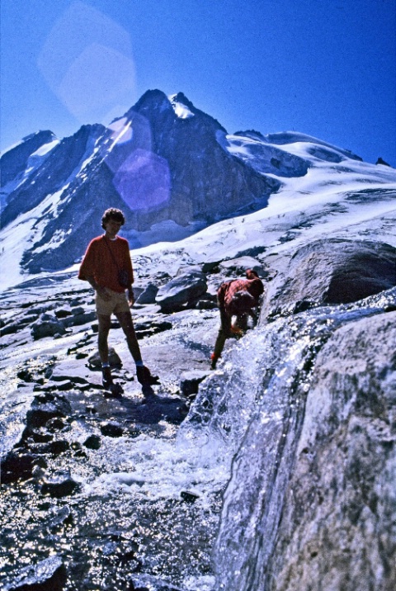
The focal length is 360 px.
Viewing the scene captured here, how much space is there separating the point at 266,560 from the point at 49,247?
202ft

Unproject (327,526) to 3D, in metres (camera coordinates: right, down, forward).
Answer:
(0.41, 0.73, 1.14)

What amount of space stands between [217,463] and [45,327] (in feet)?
22.5

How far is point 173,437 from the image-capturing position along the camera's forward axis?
3.27 m

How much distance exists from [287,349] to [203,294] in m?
7.05

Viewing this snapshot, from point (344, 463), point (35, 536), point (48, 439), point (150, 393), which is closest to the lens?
point (344, 463)

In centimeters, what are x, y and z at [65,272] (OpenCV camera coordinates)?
(-1577, -270, 4312)

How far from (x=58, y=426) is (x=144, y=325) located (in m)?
4.17

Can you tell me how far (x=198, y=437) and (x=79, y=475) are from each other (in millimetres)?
1011

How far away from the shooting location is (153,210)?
6294 centimetres

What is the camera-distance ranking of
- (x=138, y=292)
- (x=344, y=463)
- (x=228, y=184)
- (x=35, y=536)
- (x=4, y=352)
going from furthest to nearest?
(x=228, y=184) > (x=138, y=292) > (x=4, y=352) > (x=35, y=536) > (x=344, y=463)

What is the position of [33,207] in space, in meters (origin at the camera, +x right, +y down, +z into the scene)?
(-35.66, -19.04, 78.44)

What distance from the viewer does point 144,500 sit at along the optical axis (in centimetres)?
239

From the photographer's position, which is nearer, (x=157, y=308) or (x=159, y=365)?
(x=159, y=365)

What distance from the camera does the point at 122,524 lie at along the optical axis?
2.12m

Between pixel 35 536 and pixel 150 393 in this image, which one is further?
pixel 150 393

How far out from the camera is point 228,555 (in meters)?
1.83

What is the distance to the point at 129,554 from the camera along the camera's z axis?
6.20ft

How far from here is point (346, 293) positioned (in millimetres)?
3705

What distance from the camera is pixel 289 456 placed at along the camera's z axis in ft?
5.40

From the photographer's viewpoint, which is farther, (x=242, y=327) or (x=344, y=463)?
(x=242, y=327)

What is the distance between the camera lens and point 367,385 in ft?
4.16

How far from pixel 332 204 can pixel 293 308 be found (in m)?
38.6
